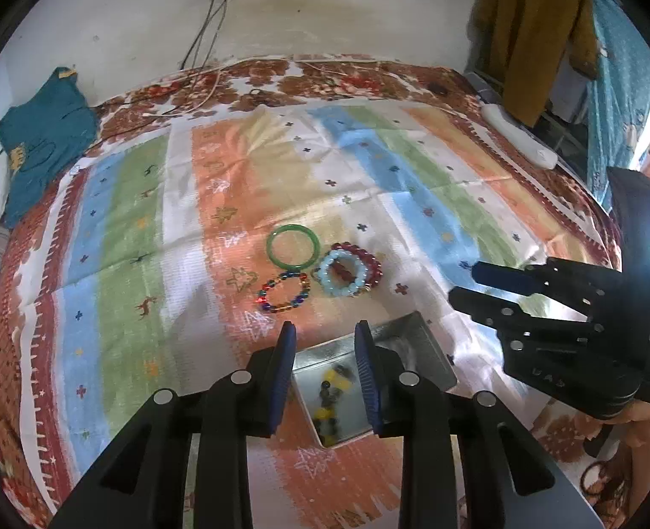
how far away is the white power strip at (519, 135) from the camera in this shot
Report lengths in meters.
The white power strip at (519, 135) sits about 0.730 meters away.

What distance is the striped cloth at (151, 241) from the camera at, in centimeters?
That's 33.1 centimeters.

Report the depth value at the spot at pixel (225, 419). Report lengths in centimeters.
Close to 6.1 centimeters.

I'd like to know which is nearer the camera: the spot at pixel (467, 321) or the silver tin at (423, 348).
the silver tin at (423, 348)

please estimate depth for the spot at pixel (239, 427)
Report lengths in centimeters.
6.1 centimeters from the camera.

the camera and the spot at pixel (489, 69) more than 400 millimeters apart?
Yes

